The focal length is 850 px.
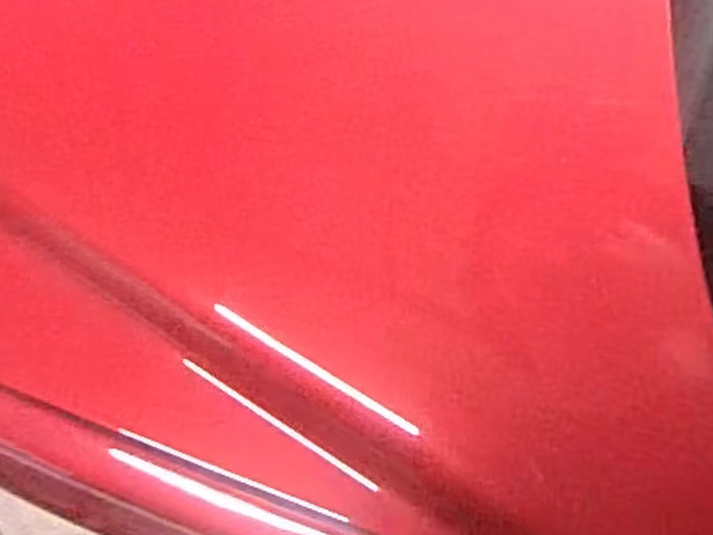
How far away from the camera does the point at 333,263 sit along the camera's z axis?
2.414 ft

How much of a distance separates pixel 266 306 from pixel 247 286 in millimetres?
23

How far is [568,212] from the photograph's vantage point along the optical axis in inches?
30.30

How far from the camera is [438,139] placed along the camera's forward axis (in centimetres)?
77.0

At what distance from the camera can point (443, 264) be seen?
764mm

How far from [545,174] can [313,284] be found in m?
0.227

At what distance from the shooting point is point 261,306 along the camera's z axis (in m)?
0.691

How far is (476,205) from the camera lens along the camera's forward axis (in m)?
0.768

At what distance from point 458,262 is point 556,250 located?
0.274ft

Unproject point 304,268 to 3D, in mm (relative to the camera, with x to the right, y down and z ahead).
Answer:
(-45, 0, 723)

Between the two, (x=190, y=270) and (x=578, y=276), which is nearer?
(x=190, y=270)

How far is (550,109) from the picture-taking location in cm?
77.7

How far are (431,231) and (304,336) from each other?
0.496 ft

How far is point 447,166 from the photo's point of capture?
0.769 metres

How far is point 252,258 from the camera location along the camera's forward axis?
2.294ft

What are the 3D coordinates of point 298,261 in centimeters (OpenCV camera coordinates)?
(-5.1, -0.6, 72.0)

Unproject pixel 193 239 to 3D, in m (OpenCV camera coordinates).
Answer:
(-0.130, -0.023, 0.663)

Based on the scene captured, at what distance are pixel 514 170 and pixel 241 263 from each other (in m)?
0.257

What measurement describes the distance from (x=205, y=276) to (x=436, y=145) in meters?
0.244
